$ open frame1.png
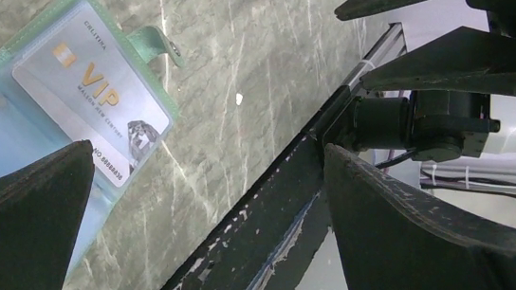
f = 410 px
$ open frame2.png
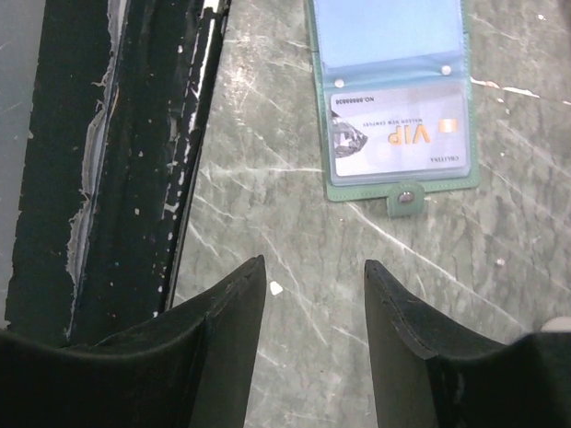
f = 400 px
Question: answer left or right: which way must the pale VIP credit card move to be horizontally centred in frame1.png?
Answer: right

